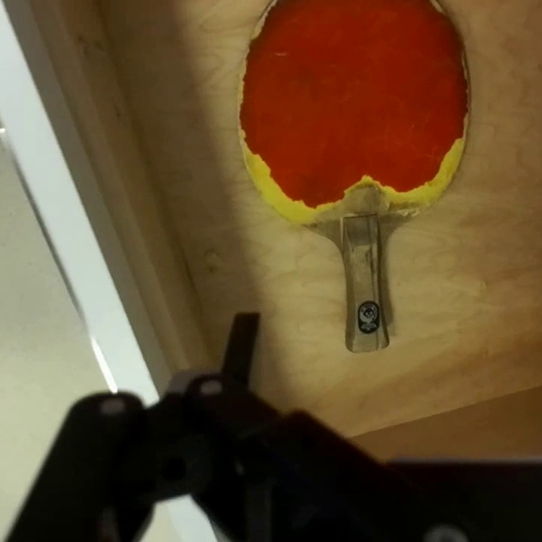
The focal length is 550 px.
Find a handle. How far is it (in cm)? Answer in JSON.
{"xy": [358, 226], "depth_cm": 38.0}
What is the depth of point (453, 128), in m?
0.37
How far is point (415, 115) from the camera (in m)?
0.36
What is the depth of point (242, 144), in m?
0.34
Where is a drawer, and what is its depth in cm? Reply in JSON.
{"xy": [452, 394], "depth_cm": 44.8}
